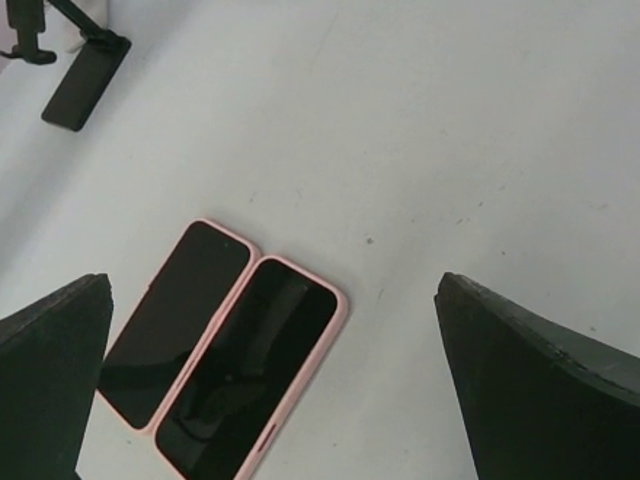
### Camera-to-pixel (12, 426) range in m? Answer in JSON.
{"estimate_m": 0.093}

### What is the depth value of pixel (330, 124) in m? Answer in JSON.
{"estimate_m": 0.422}

### Please report the distance between the lens and pixel (105, 106). [m] Answer in JSON.
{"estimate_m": 0.557}

